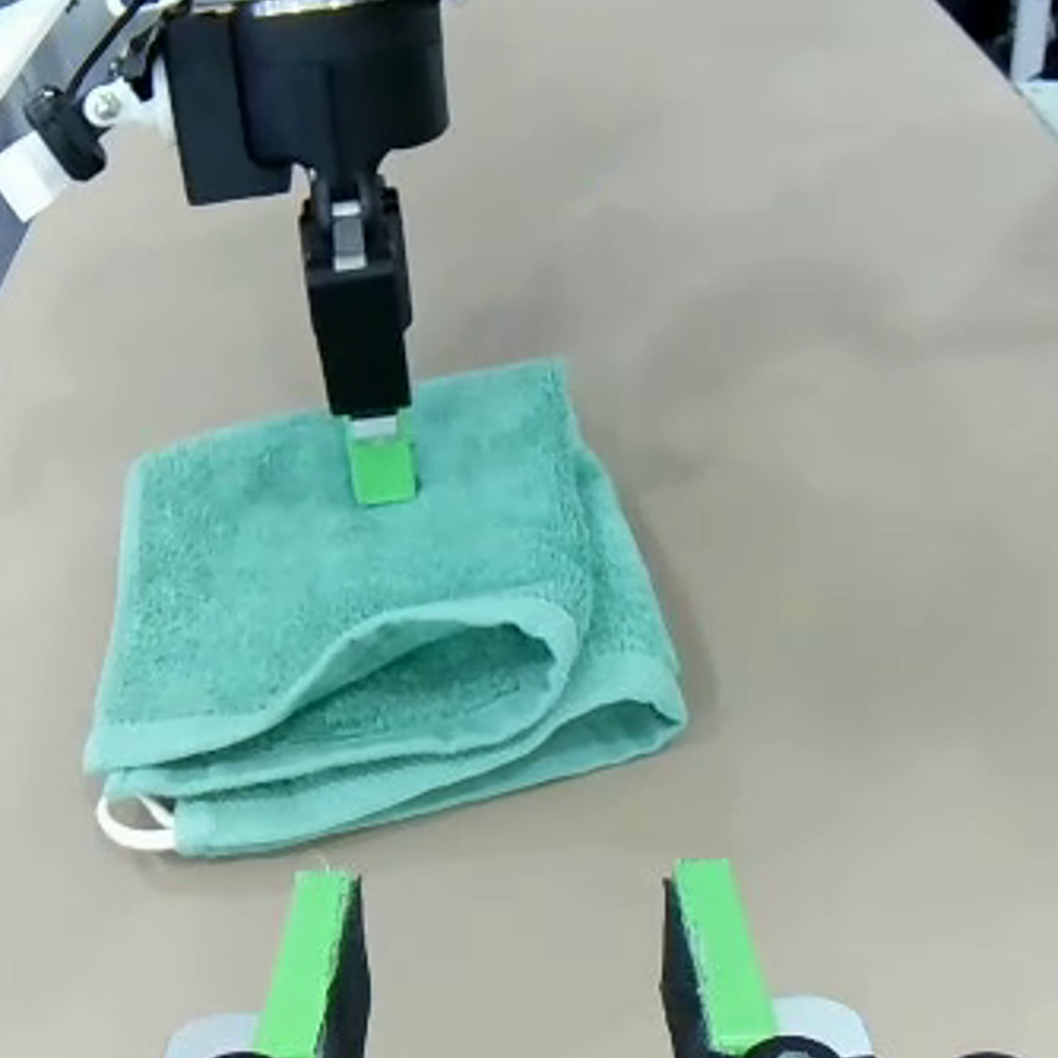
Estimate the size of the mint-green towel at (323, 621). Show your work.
Actual size ≈ 18.8 cm
Edges: (101, 675), (634, 548)
Size in pixels = √((634 − 101)² + (675 − 548)²) = 548 px
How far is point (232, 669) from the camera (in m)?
0.390
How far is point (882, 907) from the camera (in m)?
0.313
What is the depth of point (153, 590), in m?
0.407
